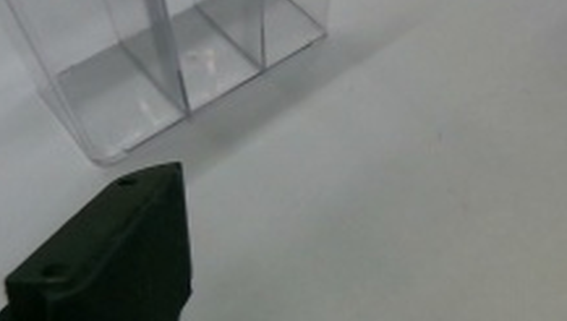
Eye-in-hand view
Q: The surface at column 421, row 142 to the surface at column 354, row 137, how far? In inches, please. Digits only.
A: 1.2
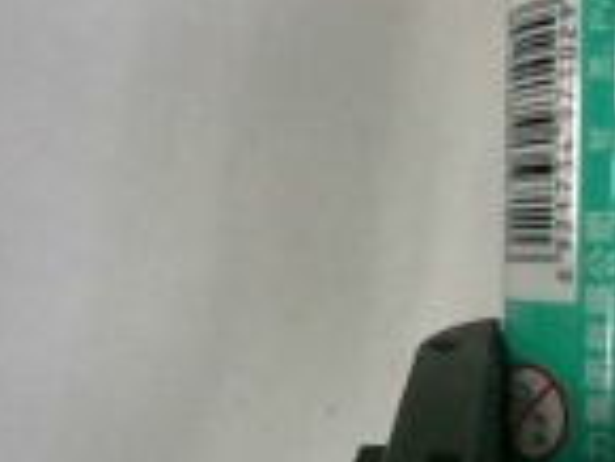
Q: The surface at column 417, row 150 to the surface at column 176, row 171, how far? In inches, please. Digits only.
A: 1.7
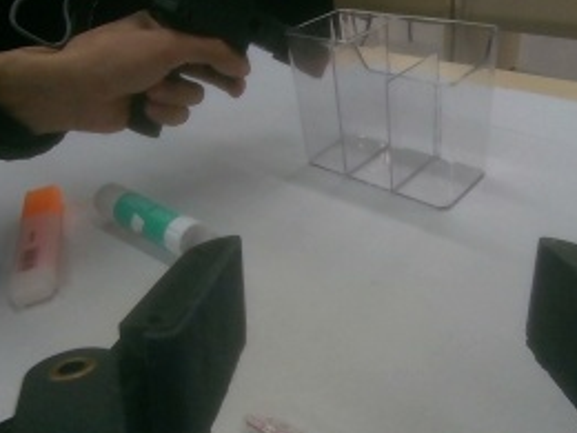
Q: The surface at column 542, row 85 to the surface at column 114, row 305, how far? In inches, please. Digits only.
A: 18.3
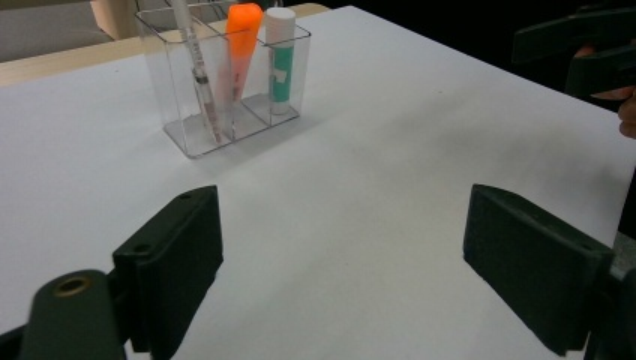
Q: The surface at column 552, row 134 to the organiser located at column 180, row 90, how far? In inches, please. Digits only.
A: 16.4
